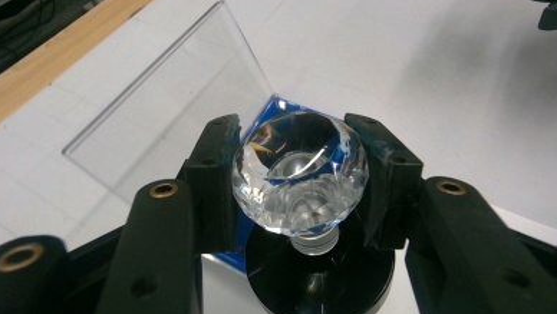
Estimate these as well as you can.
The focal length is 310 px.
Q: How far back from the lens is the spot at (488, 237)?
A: About 6.2 centimeters.
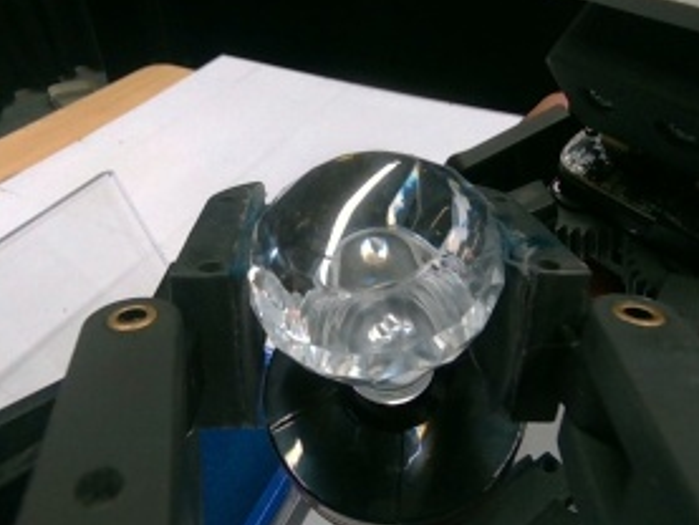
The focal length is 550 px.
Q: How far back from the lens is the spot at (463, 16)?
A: About 75.2 centimeters.
